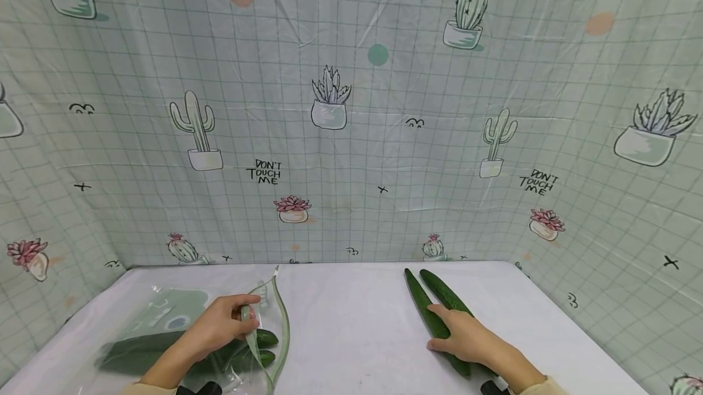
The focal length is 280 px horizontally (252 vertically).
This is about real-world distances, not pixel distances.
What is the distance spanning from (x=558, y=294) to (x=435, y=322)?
32.6 centimetres

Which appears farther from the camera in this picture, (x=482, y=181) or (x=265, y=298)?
(x=482, y=181)

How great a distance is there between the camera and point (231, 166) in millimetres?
562

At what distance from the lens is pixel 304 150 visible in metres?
0.56

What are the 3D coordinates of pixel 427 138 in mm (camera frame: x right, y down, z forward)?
(156, -135, 579)

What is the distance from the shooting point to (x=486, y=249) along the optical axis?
0.76 m

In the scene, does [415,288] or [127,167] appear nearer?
[127,167]

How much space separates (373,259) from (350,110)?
1.393 ft

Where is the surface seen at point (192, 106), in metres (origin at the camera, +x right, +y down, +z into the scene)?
(-0.285, -0.181, 0.493)

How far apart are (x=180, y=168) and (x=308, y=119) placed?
27.4 centimetres

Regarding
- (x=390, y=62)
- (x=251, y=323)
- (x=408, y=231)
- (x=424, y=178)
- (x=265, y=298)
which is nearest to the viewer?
(x=251, y=323)

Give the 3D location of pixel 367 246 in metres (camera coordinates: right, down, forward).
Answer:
(0.041, 0.142, 0.719)

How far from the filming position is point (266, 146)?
548 millimetres

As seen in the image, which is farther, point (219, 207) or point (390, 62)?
point (219, 207)

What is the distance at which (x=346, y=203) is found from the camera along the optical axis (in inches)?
25.47

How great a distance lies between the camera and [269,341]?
1.589 feet

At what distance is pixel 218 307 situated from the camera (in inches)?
16.49

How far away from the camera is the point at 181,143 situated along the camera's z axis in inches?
20.25

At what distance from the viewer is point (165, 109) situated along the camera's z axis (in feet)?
1.57

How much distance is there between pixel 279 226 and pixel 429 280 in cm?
38.1

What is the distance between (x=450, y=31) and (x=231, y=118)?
1.379 feet

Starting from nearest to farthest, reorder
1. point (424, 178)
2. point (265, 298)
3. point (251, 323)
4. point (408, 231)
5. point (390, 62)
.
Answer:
point (251, 323) < point (390, 62) < point (265, 298) < point (424, 178) < point (408, 231)

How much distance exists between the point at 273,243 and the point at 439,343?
42.3 cm
